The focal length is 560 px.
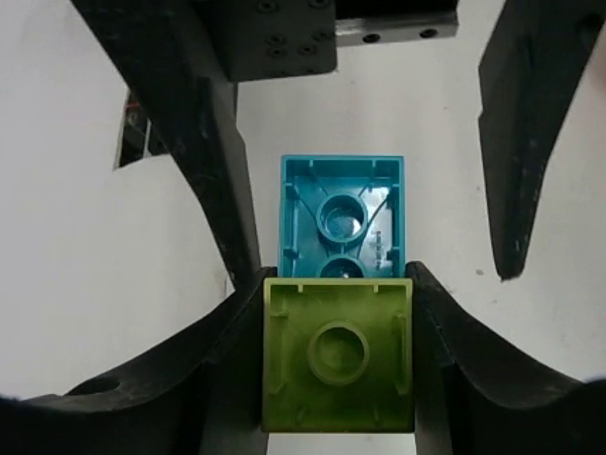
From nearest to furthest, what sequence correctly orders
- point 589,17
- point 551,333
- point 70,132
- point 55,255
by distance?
point 589,17 < point 551,333 < point 55,255 < point 70,132

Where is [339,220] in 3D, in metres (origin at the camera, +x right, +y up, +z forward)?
(0.010, 0.002, 0.147)

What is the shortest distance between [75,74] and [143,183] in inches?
7.59

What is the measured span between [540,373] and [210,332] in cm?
5.5

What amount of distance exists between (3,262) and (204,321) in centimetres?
53.0

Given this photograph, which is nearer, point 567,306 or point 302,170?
point 302,170

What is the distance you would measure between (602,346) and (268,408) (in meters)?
0.325

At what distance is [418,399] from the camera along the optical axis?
0.348ft

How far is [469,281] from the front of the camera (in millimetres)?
410

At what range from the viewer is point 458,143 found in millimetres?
458

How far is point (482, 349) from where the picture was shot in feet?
0.284

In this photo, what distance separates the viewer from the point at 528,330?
0.383 m

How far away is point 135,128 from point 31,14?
270mm

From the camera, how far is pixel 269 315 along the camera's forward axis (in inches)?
4.82

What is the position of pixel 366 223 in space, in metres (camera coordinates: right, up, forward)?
(0.016, 0.001, 0.142)

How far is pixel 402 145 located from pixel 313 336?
0.377 m

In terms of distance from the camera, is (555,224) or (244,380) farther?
(555,224)

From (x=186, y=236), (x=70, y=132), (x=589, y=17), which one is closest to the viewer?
(x=589, y=17)

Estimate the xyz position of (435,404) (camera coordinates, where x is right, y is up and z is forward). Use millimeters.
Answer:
(20, -26, 82)

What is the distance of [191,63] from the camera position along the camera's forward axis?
0.139 meters

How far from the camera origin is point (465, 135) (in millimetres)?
459

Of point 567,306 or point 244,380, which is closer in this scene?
point 244,380

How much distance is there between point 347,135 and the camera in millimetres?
497
